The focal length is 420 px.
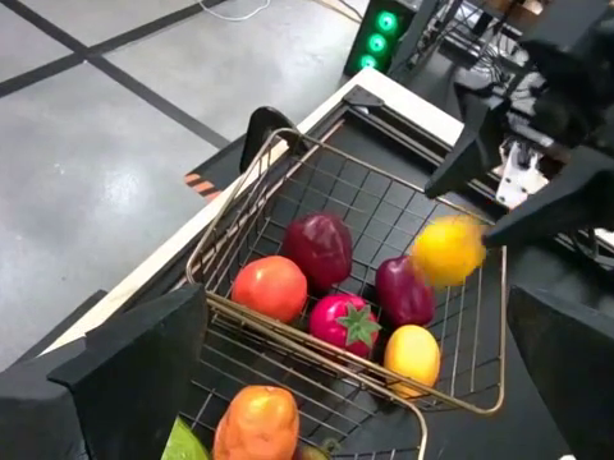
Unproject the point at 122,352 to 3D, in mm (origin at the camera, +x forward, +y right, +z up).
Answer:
(71, -31, -21)

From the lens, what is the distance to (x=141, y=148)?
1644mm

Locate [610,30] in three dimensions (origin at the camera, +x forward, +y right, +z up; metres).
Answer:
(0.203, 0.155, 0.102)

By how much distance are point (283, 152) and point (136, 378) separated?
1.744ft

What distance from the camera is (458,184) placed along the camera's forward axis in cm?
29.7

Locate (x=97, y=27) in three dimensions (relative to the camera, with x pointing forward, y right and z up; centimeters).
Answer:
(201.0, -99.4, 96.6)

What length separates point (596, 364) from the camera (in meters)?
0.074

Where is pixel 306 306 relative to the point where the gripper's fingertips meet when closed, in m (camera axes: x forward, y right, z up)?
(0.360, -0.015, -0.066)

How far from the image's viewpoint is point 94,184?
1490mm

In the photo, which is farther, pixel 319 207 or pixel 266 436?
pixel 319 207

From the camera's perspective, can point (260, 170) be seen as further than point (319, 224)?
Yes

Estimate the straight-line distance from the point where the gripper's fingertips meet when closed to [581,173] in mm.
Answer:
190

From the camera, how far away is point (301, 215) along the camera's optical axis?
0.548 m

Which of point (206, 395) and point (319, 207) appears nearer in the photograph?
point (206, 395)

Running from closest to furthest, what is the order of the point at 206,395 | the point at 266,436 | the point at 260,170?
the point at 266,436 → the point at 206,395 → the point at 260,170

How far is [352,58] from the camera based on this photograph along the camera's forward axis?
7.340 ft

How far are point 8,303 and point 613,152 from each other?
1423mm

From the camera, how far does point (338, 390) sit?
0.426 m

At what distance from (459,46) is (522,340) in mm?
2658

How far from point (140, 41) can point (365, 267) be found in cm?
199.0

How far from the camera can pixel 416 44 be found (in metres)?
1.605

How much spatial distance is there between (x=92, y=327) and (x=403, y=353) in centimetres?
29.5

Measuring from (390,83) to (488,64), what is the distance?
200.5 cm

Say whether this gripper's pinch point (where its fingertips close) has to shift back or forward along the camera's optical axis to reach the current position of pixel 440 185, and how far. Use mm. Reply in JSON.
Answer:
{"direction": "forward", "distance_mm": 180}

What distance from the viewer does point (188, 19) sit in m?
2.244

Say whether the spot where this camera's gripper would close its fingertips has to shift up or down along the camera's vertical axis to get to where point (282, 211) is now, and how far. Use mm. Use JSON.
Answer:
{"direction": "up", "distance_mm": 44}

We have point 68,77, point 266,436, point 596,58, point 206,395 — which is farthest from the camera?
point 68,77
